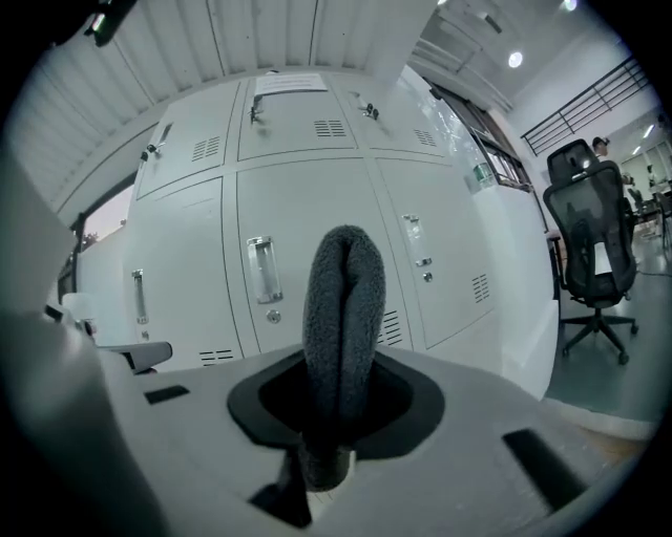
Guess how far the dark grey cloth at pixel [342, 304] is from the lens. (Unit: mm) 78mm
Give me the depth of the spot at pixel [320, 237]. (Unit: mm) 264mm
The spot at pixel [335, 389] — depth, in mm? 64mm
